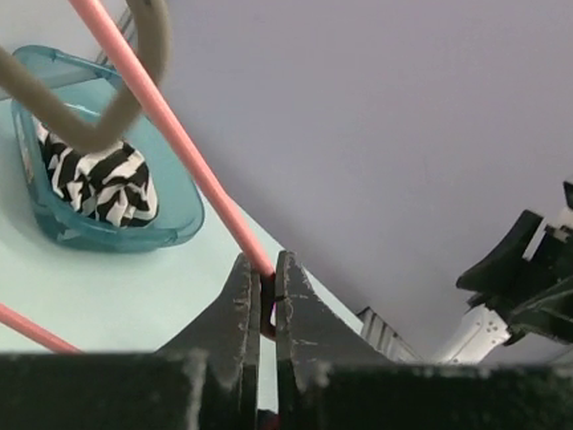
Identify whichever of the point at (228, 331) and the teal bin near (60, 216) lies farther from the camera.
Answer: It's the teal bin near (60, 216).
Of the point at (215, 339) and the point at (324, 140), which lies nearer to the camera?
Answer: The point at (215, 339) is in front.
Nearer to camera: the point at (362, 166), or the point at (114, 324)?
Answer: The point at (114, 324), it seems.
depth of the point at (394, 162)
Answer: 95.1 centimeters, roughly.
Estimate the real-world distance between the teal bin near (60, 216) and the point at (362, 166).
Answer: Close to 55.2 centimeters.
